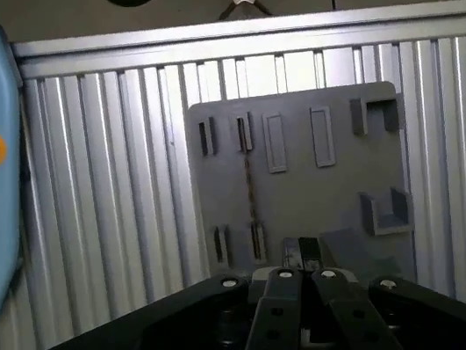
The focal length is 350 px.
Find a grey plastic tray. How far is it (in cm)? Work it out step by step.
Position in the image: (323, 147)
Endpoints: (199, 198), (402, 180)
Size in pixels = sqrt((402 - 199)^2 + (198 - 180)^2) = 204 px
Physical size ≈ 20.3 cm
Distance from the camera = focal length * physical size / size in pixels = 350 * 20.3 / 204 = 34.8 cm
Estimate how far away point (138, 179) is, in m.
0.349
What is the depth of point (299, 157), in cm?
34.3
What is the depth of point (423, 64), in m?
0.349
